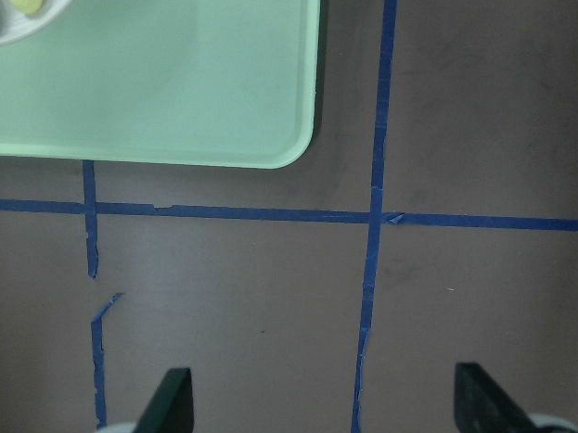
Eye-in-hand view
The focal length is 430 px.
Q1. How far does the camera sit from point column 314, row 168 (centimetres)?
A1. Approximately 36.1 centimetres.

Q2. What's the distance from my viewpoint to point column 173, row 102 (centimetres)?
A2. Approximately 34.9 centimetres.

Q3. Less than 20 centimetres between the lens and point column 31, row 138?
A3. No.

